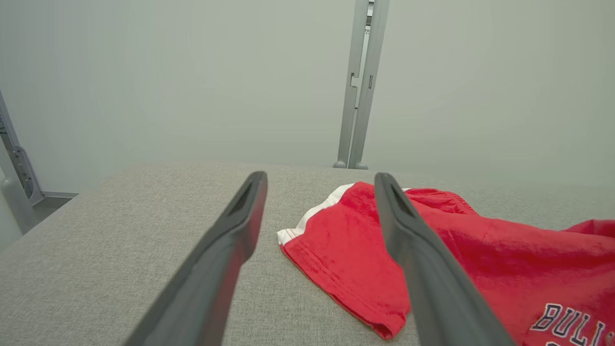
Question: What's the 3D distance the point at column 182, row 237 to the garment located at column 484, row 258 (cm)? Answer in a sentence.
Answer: Taking depth into account, the point at column 182, row 237 and the garment located at column 484, row 258 are 32.2 cm apart.

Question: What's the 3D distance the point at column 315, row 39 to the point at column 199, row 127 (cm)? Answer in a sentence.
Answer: Taking depth into account, the point at column 315, row 39 and the point at column 199, row 127 are 41.0 cm apart.

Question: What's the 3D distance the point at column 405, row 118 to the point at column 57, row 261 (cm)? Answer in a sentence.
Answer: Taking depth into account, the point at column 405, row 118 and the point at column 57, row 261 are 77.8 cm apart.

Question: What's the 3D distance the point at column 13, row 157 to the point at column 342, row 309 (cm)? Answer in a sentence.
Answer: Taking depth into account, the point at column 13, row 157 and the point at column 342, row 309 are 111.1 cm apart.

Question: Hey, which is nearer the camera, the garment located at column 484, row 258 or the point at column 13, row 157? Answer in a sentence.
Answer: Of the garment located at column 484, row 258 and the point at column 13, row 157, the camera is closer to the garment located at column 484, row 258.

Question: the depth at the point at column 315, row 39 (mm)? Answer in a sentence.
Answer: The camera is separated from the point at column 315, row 39 by 684 mm.

